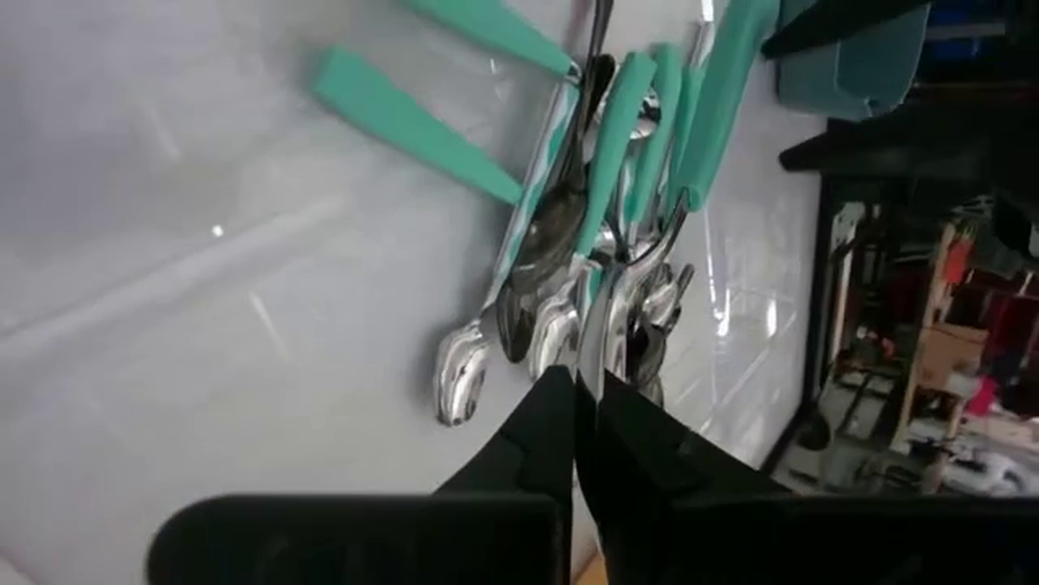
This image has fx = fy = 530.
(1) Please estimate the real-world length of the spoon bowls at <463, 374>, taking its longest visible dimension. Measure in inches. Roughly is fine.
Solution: 2 inches
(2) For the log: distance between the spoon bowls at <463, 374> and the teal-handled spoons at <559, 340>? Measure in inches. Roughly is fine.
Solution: 3 inches
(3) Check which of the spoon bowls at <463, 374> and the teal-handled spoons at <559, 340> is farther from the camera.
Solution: The teal-handled spoons
